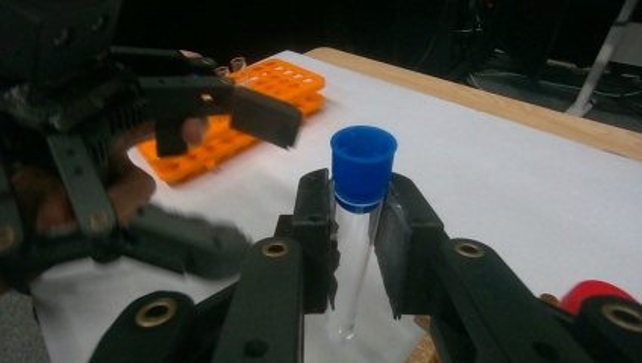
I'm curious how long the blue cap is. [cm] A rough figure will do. 2
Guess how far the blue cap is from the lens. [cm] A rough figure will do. 7
